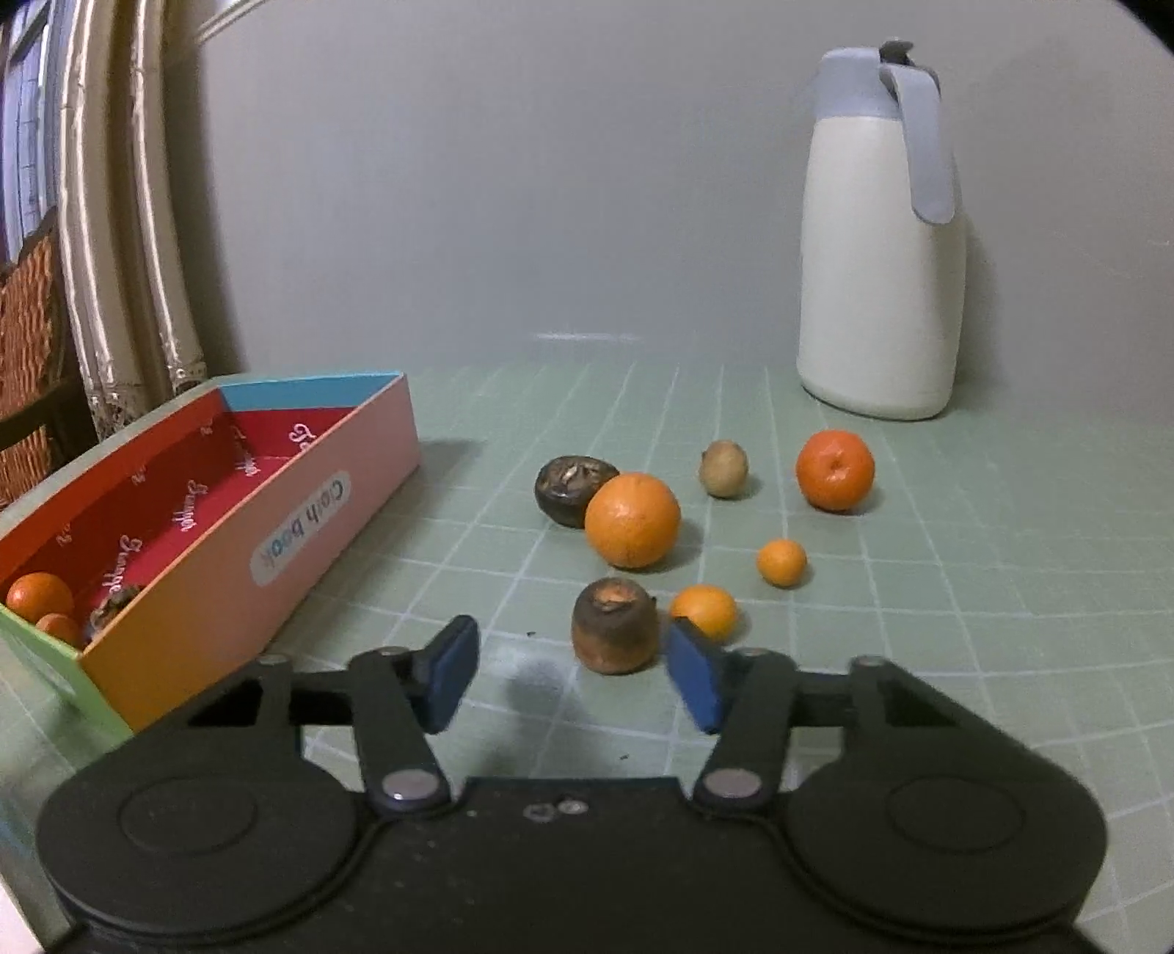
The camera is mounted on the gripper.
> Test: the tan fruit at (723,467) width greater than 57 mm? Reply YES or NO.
NO
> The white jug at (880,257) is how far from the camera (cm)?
Its depth is about 27.2 cm.
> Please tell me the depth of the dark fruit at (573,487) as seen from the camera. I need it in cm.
Looks like 23.7 cm.
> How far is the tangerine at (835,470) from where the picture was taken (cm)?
Looks like 22.3 cm.
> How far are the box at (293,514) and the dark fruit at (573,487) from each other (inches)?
Around 4.7 in.
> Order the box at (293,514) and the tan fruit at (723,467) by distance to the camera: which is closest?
Looks like the box.
